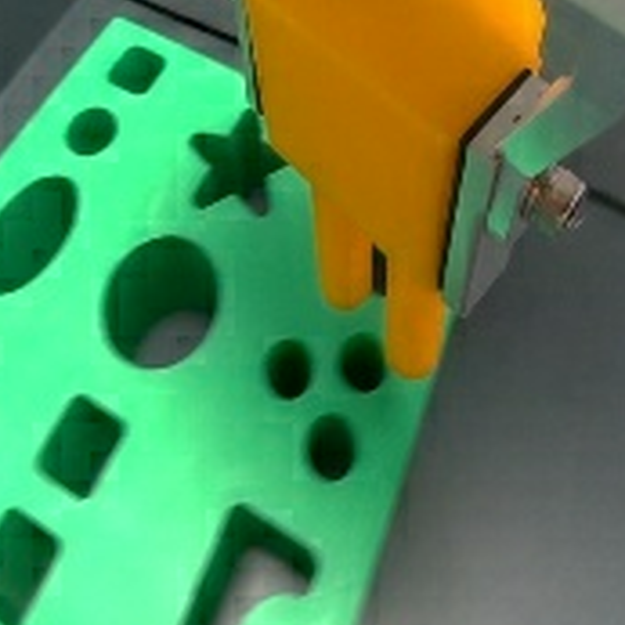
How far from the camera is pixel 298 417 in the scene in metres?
0.23

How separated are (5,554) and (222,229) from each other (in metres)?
0.13

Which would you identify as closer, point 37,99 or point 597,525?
point 597,525

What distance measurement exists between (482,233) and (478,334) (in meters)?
0.19

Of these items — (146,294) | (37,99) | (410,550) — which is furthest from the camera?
(37,99)

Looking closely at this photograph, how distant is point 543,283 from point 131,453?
0.748ft

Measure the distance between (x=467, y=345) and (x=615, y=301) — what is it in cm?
9.1

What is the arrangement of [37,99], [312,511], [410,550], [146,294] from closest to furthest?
[312,511] → [410,550] → [146,294] → [37,99]

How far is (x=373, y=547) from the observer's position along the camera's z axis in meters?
0.21

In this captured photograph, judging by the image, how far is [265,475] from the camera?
0.736ft

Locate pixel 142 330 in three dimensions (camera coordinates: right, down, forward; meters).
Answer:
(-0.088, 0.007, 0.297)

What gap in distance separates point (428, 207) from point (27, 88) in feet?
1.12

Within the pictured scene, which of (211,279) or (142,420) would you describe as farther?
(211,279)

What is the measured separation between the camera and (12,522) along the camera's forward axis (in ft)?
0.74

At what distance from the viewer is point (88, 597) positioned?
0.21 metres

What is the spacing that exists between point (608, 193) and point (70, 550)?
31.8cm

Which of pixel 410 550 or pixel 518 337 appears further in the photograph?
pixel 518 337

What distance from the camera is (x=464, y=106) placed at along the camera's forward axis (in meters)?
0.11

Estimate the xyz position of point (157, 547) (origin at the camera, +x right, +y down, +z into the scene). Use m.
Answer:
(-0.057, 0.065, 0.215)

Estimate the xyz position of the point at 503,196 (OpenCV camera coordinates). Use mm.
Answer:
(39, -18, 112)

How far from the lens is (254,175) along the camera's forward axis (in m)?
0.33

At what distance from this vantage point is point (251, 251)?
0.27 metres

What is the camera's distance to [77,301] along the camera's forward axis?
25.5 centimetres
